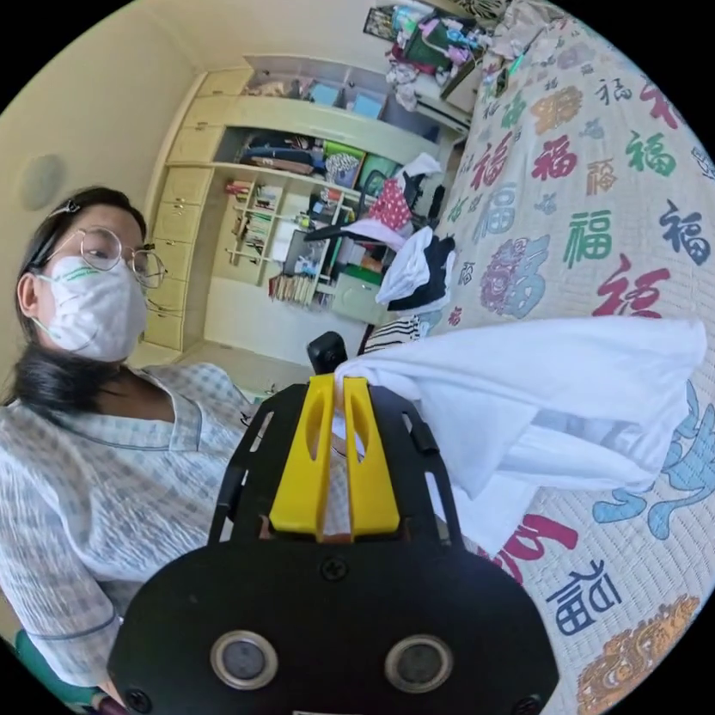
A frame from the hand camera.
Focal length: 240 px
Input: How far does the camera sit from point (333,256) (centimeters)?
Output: 238.6
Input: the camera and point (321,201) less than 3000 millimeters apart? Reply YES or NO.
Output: YES.
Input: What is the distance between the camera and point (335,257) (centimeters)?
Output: 240.2
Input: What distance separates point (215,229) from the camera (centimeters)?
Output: 243.7
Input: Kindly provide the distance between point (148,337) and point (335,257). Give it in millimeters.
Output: 2517
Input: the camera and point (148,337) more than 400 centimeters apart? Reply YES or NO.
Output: NO.
